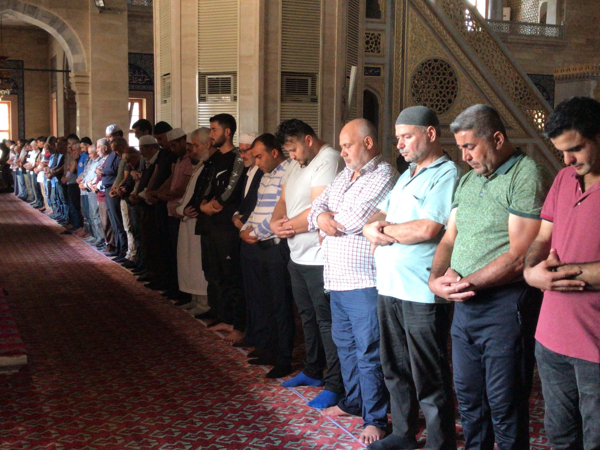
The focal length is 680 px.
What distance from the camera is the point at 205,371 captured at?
13.5 ft

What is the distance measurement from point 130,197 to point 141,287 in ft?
3.14

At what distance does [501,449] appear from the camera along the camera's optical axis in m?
2.52

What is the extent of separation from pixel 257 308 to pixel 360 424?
1289 millimetres

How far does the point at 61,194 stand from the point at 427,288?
10.4 metres

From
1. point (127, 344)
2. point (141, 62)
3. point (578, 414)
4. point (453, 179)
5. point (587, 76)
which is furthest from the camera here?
point (141, 62)

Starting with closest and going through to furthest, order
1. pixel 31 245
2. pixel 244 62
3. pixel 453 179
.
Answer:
pixel 453 179
pixel 244 62
pixel 31 245

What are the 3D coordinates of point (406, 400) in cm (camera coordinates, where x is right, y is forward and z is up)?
(46, 295, -75)

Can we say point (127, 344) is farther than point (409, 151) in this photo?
Yes

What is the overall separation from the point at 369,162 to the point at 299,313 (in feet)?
3.54

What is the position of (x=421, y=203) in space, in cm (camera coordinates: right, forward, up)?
(49, 277, 9)

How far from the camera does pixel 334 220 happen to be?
3128 millimetres

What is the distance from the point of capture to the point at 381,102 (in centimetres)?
1086

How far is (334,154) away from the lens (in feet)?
11.7

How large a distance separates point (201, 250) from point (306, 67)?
3.11 metres

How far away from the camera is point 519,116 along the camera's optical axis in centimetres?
1061

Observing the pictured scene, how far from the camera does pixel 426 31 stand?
1059 centimetres

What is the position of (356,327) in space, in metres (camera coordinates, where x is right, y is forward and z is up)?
(0.26, 3.16, -0.47)

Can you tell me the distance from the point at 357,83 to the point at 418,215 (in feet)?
19.1

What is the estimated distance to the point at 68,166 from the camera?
34.2ft

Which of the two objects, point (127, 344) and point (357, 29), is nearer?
point (127, 344)

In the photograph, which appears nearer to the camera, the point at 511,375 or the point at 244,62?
the point at 511,375

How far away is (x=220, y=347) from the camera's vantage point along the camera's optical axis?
4.66 m
